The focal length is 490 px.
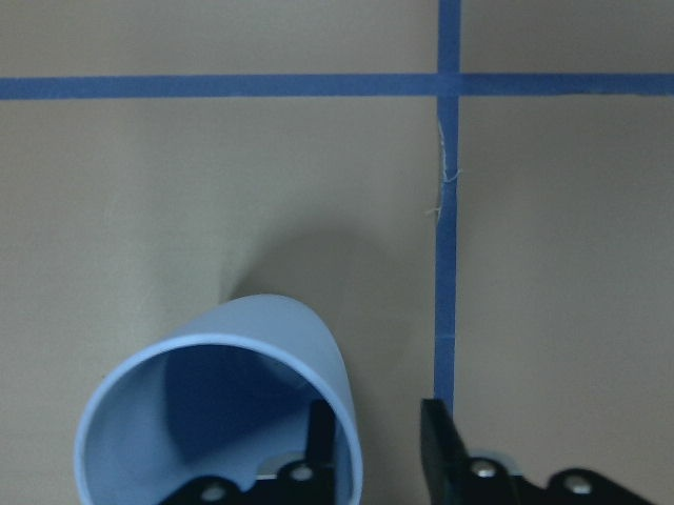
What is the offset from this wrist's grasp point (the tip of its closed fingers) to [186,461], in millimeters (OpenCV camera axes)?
(-67, 17, 15)

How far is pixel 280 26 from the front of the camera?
0.701 ft

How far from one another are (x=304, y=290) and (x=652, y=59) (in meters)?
0.187

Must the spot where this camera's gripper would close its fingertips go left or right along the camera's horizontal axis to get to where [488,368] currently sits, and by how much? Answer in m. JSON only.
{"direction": "right", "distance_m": 0.059}

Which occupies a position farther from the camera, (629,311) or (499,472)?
(629,311)

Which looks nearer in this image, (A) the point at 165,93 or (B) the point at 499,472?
(B) the point at 499,472

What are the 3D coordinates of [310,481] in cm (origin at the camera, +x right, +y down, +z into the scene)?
(-0.7, 5.2, 11.0)

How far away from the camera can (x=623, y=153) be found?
0.220 meters

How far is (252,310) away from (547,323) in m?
0.143

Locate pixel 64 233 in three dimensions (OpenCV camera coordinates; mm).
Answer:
(-129, -9, 227)

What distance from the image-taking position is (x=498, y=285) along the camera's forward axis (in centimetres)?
22.9

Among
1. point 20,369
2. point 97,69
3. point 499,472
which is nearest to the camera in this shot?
point 499,472

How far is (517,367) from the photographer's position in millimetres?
235

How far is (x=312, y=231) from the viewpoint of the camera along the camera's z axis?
226 millimetres

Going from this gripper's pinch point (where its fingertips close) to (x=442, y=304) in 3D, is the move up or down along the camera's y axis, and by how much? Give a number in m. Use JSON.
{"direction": "up", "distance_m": 0.033}

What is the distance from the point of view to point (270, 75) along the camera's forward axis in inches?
8.52

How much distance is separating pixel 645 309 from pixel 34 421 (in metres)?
0.302

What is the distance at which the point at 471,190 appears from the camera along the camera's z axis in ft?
0.732

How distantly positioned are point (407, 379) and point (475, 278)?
2.32 inches

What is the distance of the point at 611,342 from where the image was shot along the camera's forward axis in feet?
0.764

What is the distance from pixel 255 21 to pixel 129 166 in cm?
8.6

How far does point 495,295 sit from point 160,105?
177mm

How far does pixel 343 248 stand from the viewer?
0.746 feet

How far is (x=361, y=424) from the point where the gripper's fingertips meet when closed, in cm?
8.3

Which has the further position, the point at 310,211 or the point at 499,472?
the point at 310,211

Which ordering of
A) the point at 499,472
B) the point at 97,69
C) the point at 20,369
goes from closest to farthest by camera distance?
the point at 499,472 < the point at 97,69 < the point at 20,369

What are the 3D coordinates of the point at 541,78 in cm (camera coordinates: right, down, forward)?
(8.9, -7.7, 21.6)
